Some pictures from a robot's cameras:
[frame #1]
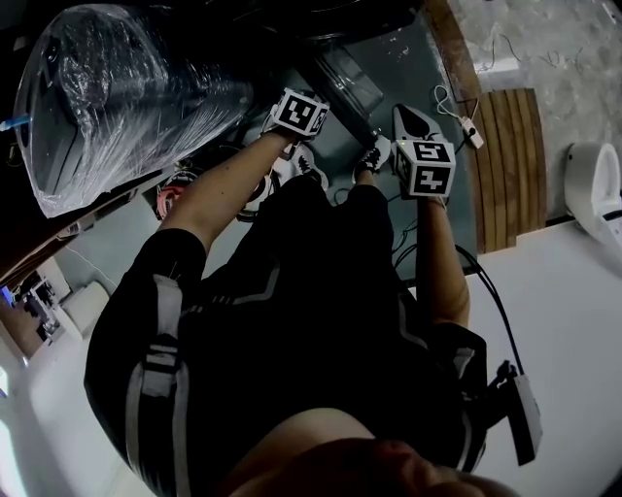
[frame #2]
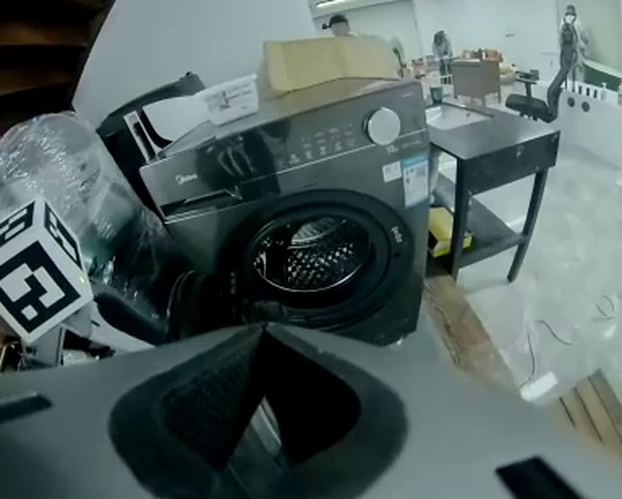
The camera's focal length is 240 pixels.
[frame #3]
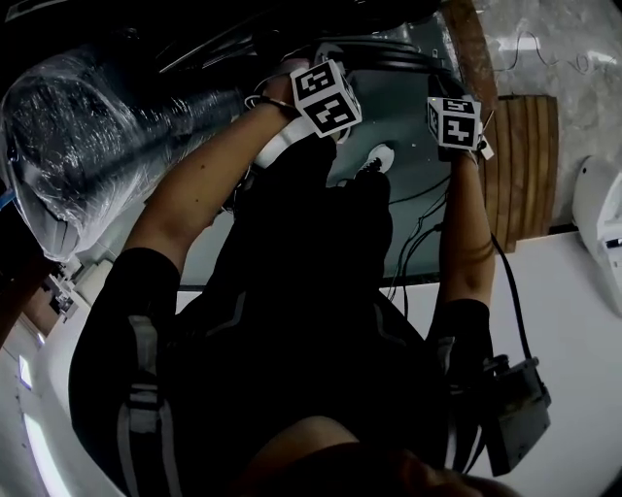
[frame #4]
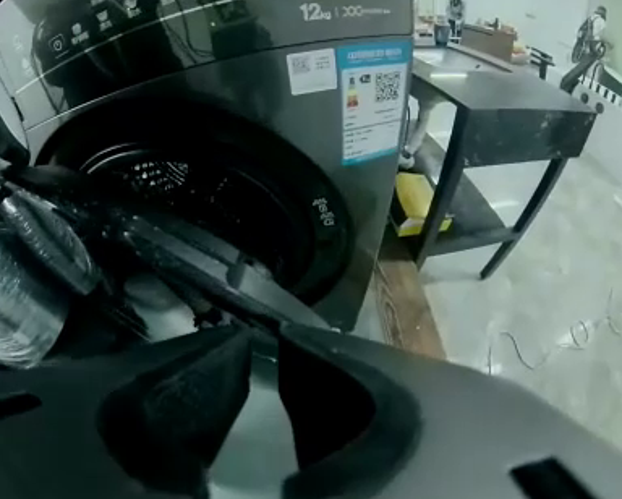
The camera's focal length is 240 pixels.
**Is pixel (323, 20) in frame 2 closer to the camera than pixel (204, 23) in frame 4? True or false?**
false

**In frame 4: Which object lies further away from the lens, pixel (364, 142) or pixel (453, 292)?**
pixel (453, 292)

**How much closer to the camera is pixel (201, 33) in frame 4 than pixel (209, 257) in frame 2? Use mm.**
416 millimetres

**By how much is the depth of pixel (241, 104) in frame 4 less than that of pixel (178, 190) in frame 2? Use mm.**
259 millimetres

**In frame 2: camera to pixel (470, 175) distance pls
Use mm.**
741 millimetres

